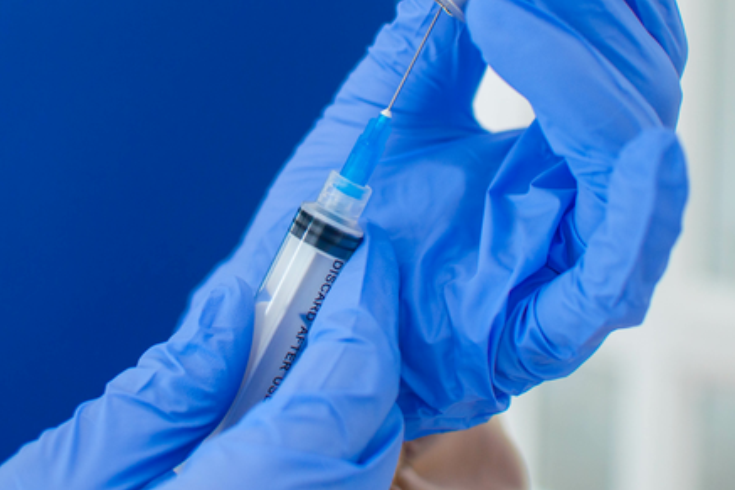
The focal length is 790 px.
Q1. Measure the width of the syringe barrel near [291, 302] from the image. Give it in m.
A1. 0.015 meters

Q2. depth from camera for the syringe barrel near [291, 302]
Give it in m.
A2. 0.179 meters

